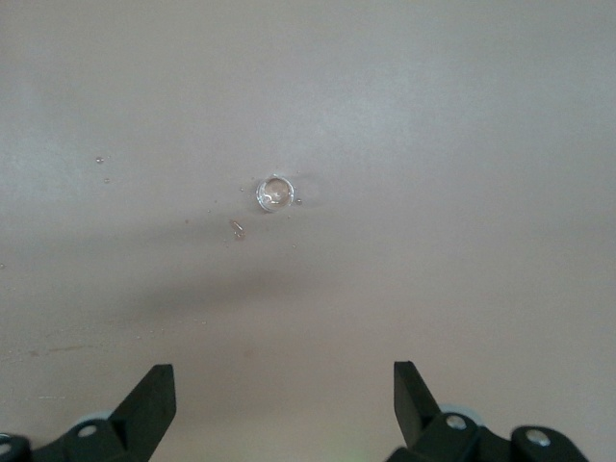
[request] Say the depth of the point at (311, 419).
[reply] 63.9 cm
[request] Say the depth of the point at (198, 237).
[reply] 57.2 cm
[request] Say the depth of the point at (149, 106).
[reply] 53.4 cm
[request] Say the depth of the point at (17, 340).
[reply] 59.2 cm
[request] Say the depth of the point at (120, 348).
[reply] 60.1 cm
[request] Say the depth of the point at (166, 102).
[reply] 53.4 cm
